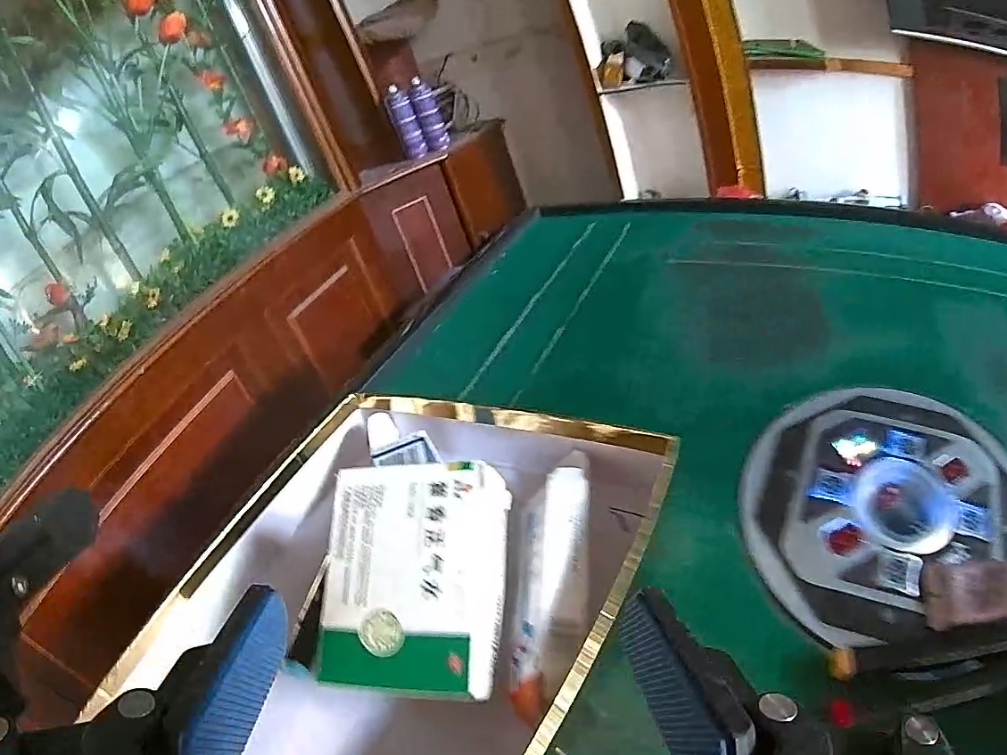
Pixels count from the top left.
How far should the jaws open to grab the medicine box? Approx. 0.079 m
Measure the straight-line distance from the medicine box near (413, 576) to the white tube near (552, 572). Approx. 0.063 m
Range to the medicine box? Approx. 0.219 m
